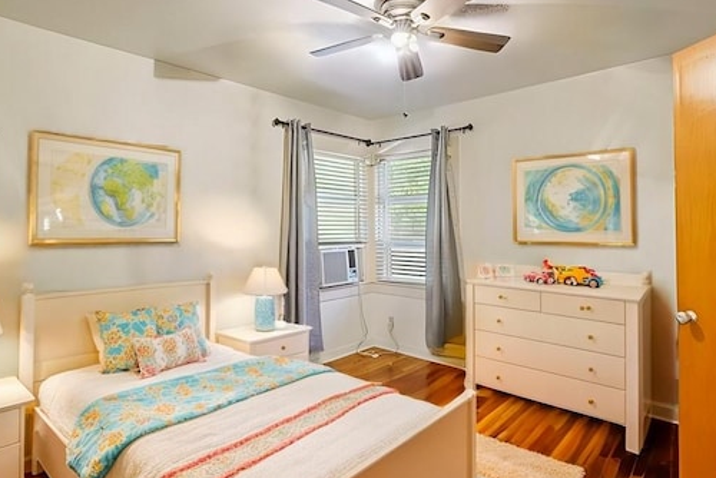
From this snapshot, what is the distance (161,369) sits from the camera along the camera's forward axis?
2.48 meters

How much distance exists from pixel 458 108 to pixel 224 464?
11.5 feet

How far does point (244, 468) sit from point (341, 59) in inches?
101

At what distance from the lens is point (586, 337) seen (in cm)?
268

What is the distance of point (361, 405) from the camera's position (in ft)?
6.31

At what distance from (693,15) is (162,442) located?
3.34m

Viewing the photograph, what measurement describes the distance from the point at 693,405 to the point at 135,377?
2833mm

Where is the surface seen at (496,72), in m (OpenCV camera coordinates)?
(1.09, -1.31, 3.09)

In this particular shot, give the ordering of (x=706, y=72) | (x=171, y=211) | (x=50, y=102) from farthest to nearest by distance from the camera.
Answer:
1. (x=171, y=211)
2. (x=50, y=102)
3. (x=706, y=72)

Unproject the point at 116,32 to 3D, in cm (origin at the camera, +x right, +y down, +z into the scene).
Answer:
(-146, -127, 260)

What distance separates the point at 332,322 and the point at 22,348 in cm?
245

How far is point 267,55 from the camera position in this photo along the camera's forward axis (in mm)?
2872

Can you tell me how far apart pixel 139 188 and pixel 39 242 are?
65 centimetres

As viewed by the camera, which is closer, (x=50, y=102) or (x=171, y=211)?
(x=50, y=102)

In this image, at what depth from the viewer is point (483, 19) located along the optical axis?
7.42ft

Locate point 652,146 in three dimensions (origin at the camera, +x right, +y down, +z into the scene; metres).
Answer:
(2.14, -0.67, 2.78)

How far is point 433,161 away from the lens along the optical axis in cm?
395

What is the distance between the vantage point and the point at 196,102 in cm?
326

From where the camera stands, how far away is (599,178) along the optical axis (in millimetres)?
3038

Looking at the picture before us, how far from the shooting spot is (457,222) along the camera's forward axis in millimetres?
3920

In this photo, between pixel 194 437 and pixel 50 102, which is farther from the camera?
pixel 50 102

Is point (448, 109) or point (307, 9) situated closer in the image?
point (307, 9)

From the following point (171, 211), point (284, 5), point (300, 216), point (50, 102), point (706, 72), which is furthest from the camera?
point (300, 216)
